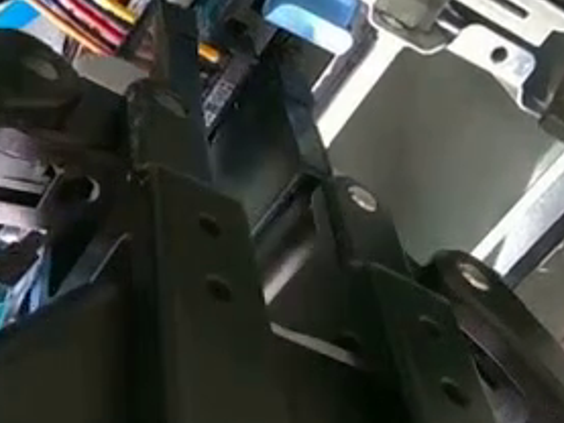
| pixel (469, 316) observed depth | 5 in |
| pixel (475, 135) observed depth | 8 in |
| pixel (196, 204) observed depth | 4 in |
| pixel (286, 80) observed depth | 6 in |
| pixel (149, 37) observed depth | 5 in |
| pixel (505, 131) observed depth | 8 in |
